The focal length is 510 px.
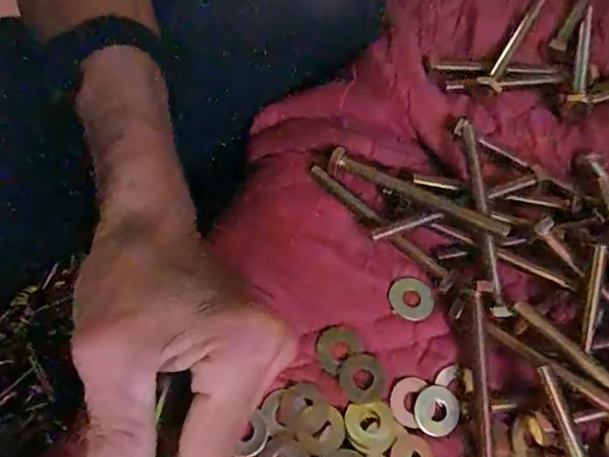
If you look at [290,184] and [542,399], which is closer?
[542,399]

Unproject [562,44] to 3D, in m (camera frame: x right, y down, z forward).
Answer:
(0.175, -0.125, 0.350)

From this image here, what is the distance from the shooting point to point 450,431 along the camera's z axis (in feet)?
0.866

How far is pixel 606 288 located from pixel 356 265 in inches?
5.25

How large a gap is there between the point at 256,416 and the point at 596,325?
0.190 m

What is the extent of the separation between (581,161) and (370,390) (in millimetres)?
195

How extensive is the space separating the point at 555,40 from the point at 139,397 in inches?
13.40

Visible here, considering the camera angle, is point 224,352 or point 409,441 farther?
point 409,441

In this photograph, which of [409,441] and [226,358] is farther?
[409,441]

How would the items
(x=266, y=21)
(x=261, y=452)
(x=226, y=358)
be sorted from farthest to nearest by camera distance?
(x=266, y=21), (x=261, y=452), (x=226, y=358)

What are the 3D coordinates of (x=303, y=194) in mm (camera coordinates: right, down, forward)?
(-1, -20, 313)

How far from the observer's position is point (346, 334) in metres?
0.277

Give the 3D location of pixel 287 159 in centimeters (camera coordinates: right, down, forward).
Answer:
(-1.1, -4.3, 32.2)

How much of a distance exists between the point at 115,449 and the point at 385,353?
14.7cm

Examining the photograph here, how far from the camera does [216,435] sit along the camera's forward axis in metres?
0.179

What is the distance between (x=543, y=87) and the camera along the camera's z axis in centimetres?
34.2

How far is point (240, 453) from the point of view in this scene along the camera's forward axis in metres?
0.254

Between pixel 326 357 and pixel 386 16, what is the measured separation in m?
0.228

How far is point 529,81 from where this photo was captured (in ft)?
1.138

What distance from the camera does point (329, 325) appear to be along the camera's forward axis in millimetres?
280

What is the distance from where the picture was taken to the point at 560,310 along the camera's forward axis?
292mm

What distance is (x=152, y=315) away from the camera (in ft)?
0.587

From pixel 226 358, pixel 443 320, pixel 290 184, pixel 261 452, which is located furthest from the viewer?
pixel 290 184
